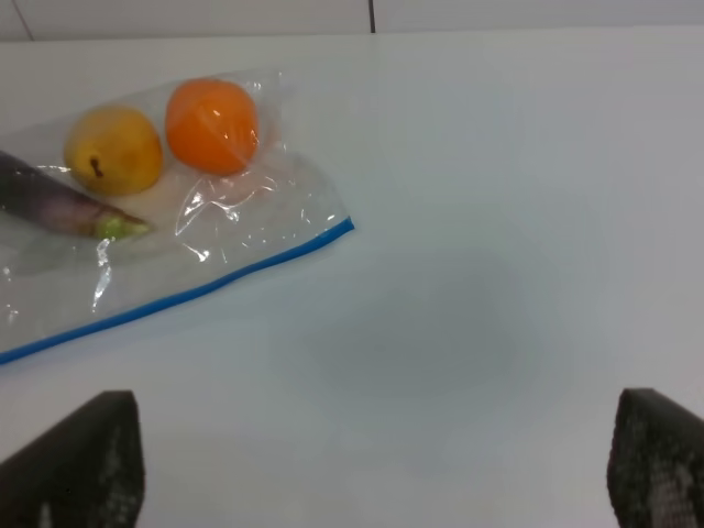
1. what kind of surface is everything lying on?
it's all lying on a smooth, plain whitish surface.
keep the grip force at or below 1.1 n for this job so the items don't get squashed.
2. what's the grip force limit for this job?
the grip force limit is 1.1 n.
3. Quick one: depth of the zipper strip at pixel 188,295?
18.4 inches.
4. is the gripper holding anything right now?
no, nothing
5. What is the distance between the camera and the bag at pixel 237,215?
20.3 inches.
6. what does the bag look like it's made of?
clear plastic
